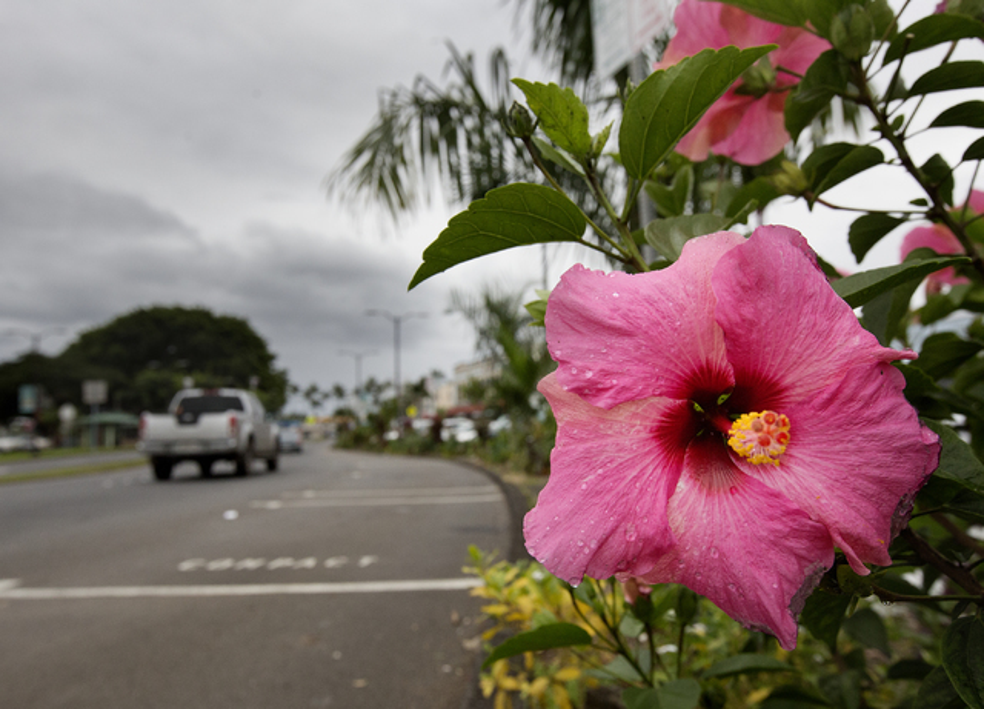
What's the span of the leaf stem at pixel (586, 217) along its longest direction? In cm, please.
7.0
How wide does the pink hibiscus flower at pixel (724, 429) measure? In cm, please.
13.2
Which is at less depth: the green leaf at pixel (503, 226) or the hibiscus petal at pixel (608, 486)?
hibiscus petal
